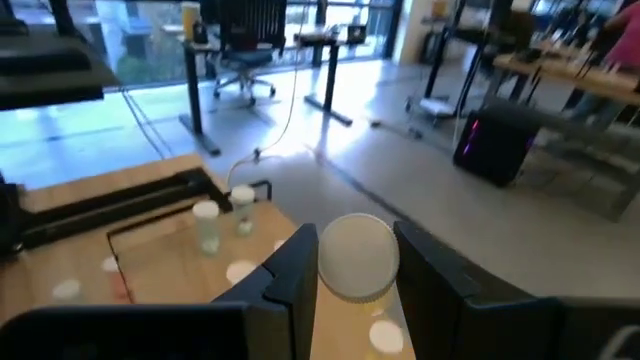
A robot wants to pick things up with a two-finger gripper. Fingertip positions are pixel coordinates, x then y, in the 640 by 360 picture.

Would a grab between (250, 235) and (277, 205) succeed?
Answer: No

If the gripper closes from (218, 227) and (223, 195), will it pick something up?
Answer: No

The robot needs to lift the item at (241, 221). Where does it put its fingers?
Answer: [[223, 212], [262, 210]]

